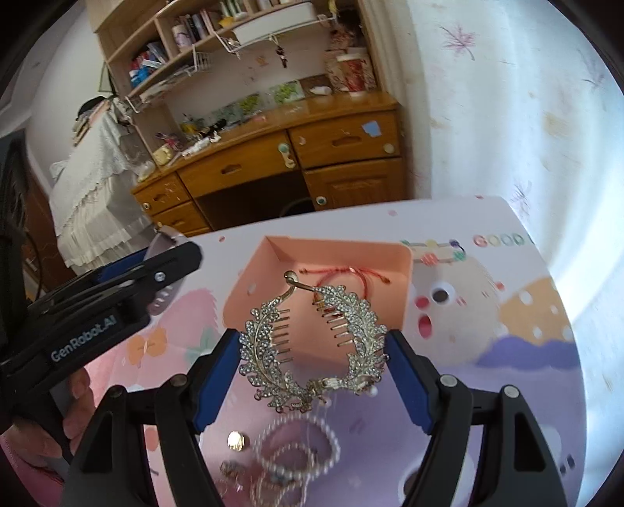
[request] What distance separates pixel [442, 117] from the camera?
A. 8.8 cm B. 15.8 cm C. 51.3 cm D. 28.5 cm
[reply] D
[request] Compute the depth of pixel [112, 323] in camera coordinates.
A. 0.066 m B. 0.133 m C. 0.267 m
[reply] A
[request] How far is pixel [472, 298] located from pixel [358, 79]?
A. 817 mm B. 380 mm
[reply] A
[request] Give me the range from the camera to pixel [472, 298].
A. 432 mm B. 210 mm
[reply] B
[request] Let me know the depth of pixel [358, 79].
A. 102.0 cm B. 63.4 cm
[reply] B
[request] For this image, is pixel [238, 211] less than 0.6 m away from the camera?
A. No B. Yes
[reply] A
